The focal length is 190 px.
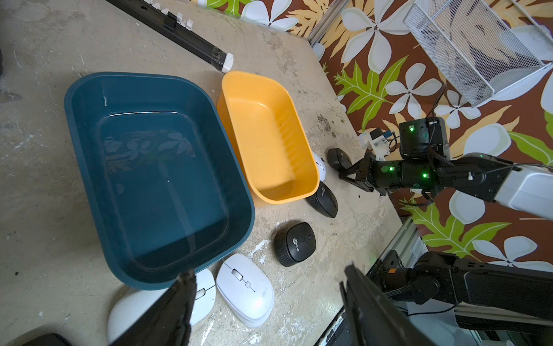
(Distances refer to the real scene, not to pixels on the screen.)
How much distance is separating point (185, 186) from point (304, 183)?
0.22 metres

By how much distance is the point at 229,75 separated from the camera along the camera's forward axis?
347mm

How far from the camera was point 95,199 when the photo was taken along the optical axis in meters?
0.18

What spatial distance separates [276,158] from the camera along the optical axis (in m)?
0.42

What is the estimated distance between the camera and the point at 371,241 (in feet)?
1.67

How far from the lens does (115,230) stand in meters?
0.23

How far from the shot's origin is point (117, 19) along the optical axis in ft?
1.10

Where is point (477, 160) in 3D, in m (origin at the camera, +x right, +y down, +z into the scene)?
(0.318, -0.013, 0.303)

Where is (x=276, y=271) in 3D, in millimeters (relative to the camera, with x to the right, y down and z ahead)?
(3, 163, 331)

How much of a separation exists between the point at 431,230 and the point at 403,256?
169 millimetres

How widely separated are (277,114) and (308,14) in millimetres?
486

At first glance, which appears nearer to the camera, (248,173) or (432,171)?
(248,173)

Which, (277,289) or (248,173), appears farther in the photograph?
(277,289)

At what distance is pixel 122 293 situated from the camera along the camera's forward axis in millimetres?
219

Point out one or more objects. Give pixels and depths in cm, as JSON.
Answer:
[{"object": "white mouse", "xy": [244, 289], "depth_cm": 26.4}]

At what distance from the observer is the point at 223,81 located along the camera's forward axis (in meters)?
0.33

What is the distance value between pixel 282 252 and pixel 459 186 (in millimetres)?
301

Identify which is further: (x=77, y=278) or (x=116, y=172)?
(x=116, y=172)
